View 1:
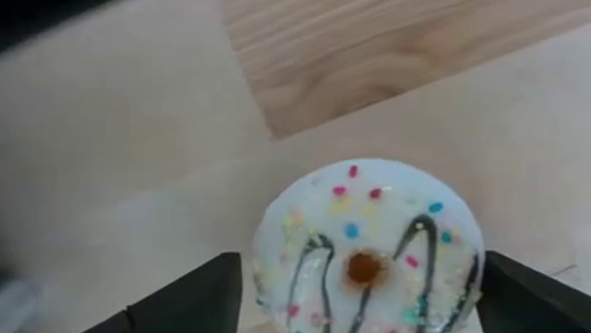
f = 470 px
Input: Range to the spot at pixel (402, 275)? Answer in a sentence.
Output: The depth is 9.5cm.
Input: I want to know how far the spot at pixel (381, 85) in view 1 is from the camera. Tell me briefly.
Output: Depth: 10.5cm.
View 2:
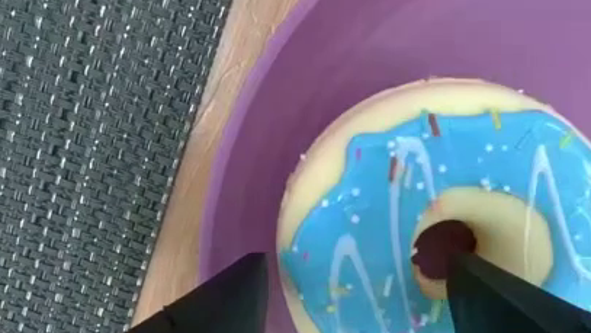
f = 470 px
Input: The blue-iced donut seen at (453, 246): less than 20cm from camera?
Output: yep
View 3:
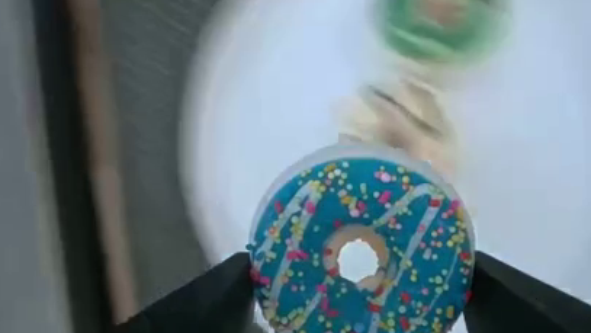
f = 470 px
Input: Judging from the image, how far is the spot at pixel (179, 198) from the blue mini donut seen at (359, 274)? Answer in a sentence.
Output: It comes to 16.7cm.
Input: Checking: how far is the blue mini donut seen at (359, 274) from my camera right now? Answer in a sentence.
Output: The depth is 9.0cm.
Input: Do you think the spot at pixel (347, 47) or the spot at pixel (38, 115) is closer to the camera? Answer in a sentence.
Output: The spot at pixel (347, 47) is closer to the camera.
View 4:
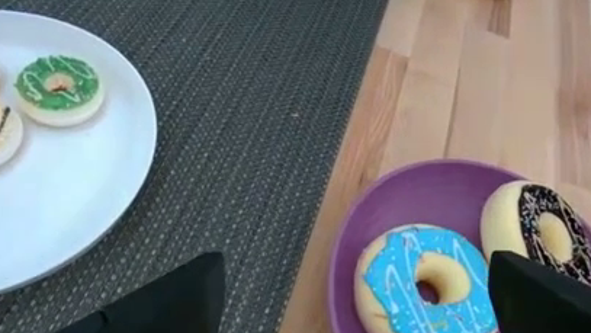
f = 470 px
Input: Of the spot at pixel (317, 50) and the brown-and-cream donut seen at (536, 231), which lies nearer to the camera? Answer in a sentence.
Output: The brown-and-cream donut seen at (536, 231) is in front.
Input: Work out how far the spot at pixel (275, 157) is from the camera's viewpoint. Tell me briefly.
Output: Roughly 31.6cm.
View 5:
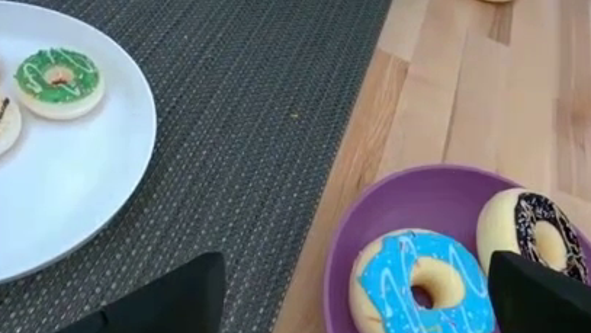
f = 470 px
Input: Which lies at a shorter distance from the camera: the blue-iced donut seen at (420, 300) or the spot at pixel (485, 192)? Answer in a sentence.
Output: The blue-iced donut seen at (420, 300) is closer.
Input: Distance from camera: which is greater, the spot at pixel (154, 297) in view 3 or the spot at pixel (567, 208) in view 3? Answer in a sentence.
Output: The spot at pixel (154, 297) in view 3, it's more distant.
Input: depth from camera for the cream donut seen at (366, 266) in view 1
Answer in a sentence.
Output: It's 9.6cm away.
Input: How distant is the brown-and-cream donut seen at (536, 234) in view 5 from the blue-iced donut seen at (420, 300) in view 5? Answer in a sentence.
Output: The distance is about 7.9cm.
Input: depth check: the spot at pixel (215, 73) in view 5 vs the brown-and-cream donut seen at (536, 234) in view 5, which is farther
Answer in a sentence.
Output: The spot at pixel (215, 73) in view 5 is farther.
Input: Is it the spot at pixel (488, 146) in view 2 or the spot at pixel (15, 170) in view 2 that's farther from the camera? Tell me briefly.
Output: Probably the spot at pixel (15, 170) in view 2.
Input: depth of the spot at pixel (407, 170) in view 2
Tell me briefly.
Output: 9.7cm, roughly.
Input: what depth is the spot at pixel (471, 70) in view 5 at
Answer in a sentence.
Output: It's roughly 41.2cm from the lens.
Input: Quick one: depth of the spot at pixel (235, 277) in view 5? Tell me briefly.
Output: 26.5cm or so.
